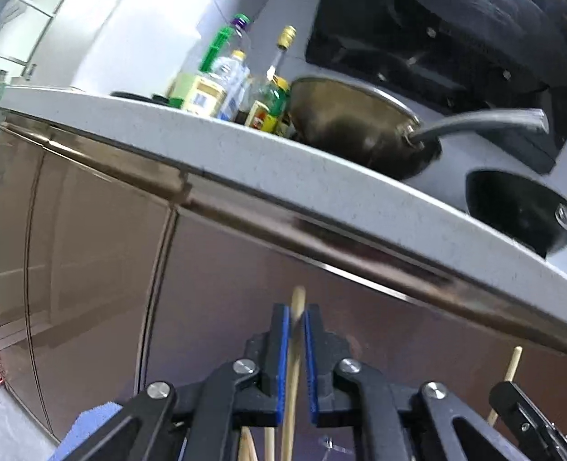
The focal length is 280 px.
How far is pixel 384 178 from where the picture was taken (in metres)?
0.196

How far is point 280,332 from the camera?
0.329 ft

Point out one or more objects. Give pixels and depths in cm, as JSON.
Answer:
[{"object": "bench", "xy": [255, 155], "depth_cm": 20.9}, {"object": "brown cupboard doors", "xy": [228, 278], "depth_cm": 22.8}]

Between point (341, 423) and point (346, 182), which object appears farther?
point (346, 182)

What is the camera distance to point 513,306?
0.610ft

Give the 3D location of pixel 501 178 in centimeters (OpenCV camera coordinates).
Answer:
(40.4, -10.2, 39.7)

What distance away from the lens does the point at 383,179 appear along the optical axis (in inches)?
7.68

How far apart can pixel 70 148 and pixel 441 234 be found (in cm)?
39.6

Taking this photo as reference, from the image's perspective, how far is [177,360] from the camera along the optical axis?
0.802ft

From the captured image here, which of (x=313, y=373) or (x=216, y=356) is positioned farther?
(x=216, y=356)

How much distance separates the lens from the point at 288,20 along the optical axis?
0.745 m

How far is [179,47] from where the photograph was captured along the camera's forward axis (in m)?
0.407

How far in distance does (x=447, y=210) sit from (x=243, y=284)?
6.85 inches

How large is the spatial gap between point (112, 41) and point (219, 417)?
1.443 ft

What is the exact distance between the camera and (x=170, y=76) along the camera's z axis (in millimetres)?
431

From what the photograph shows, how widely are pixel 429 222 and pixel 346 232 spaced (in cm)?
6.5

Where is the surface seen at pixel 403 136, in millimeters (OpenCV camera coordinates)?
(178, -143, 375)
